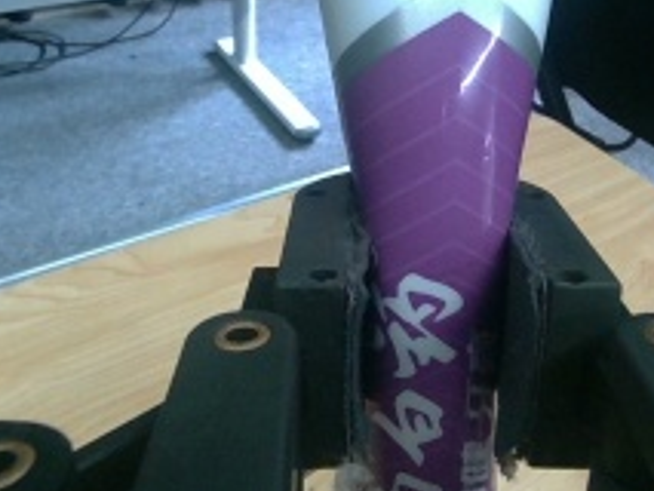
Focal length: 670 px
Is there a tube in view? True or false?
True.
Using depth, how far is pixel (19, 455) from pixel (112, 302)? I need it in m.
Roughly 0.325 meters.
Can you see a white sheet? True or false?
False.
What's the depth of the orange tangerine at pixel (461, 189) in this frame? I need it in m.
I don't see an orange tangerine.
